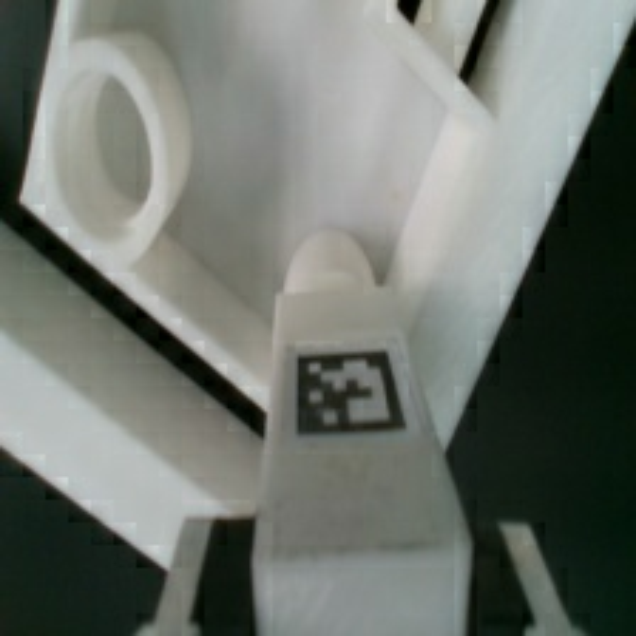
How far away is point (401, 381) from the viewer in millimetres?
87

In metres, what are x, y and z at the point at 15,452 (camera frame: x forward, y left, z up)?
(0.131, 0.090, -0.023)

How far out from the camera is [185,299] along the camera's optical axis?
0.436ft

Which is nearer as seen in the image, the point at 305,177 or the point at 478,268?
the point at 478,268

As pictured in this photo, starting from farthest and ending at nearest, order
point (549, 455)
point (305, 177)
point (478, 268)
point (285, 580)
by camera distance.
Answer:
point (549, 455) → point (305, 177) → point (478, 268) → point (285, 580)

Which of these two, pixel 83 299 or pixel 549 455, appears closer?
pixel 83 299

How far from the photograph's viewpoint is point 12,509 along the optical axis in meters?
0.170

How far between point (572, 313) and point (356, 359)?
10.5 centimetres

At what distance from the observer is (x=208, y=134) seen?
14.2 cm

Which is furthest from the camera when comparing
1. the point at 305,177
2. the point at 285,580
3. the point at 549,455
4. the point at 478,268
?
the point at 549,455

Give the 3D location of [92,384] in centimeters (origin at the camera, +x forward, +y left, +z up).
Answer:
(13.4, 6.8, -1.2)

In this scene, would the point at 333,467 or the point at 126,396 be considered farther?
the point at 126,396

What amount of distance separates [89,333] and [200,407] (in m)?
0.037

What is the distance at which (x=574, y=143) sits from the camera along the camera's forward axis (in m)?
0.117

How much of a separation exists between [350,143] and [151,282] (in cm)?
6.5

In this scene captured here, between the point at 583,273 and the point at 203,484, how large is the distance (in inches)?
5.25

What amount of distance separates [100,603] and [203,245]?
3.84 inches

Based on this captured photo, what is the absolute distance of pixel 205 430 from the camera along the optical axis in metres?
0.151

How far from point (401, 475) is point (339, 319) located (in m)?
0.033

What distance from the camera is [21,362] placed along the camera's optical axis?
0.126 meters

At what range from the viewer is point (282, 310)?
0.104m

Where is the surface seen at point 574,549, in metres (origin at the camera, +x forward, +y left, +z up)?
(0.180, -0.101, -0.053)

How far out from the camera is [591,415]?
6.60 inches
